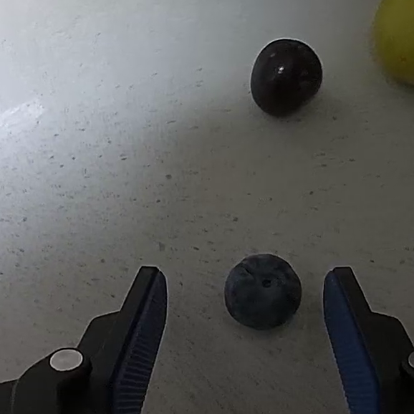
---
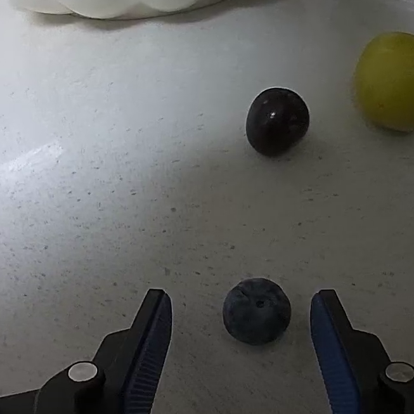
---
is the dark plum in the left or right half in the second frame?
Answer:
right
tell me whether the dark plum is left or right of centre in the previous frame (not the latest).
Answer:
right
